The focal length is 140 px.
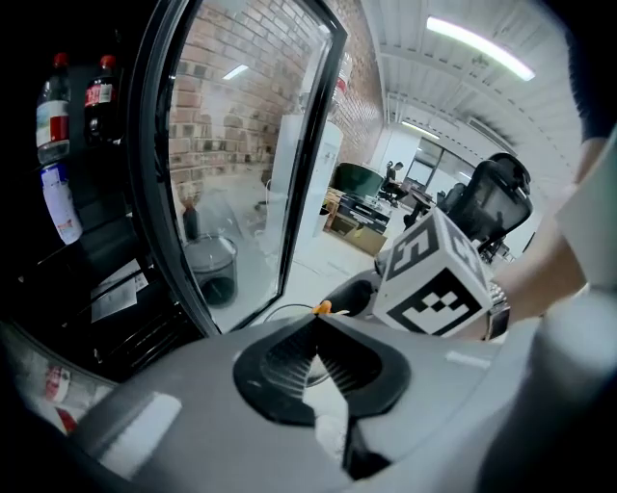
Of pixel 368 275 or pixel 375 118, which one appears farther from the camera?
pixel 375 118

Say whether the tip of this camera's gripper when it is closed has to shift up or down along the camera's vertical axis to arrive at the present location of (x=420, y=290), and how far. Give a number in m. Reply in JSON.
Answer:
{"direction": "up", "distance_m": 0.027}

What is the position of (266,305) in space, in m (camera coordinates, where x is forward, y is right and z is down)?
(0.639, -0.211, 0.283)

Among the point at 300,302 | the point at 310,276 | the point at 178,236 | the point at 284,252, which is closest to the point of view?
the point at 178,236

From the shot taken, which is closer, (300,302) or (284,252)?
(284,252)

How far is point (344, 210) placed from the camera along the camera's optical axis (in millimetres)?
1274

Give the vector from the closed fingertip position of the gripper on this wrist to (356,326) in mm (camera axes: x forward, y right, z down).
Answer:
(-23, 22, 1)

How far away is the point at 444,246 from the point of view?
65 mm

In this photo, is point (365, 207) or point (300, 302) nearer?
point (300, 302)

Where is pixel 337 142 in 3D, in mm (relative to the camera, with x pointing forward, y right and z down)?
(764, 159, -628)

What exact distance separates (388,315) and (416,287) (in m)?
0.029

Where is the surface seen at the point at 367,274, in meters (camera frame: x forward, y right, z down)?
(0.191, 0.077, 0.040)

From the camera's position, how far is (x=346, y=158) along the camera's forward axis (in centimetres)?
205.3

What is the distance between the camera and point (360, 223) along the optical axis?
1.238m

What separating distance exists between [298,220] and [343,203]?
908mm

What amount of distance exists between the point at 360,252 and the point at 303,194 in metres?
0.979

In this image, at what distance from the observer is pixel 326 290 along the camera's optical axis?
0.839 metres

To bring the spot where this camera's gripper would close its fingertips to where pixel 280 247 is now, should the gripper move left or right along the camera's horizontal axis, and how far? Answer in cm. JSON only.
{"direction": "left", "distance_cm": 12.2}

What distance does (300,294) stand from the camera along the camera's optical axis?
0.771 metres

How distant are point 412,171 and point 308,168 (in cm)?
510.1

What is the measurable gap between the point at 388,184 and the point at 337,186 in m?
2.209

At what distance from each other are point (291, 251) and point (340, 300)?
0.364m

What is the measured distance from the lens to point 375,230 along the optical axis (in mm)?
1181

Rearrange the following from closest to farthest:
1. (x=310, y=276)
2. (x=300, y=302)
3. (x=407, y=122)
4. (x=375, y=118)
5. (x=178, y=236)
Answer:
(x=178, y=236)
(x=300, y=302)
(x=310, y=276)
(x=375, y=118)
(x=407, y=122)

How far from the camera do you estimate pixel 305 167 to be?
371 millimetres

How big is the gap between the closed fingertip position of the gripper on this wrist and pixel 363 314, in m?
0.059

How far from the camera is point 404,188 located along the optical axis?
3356 millimetres
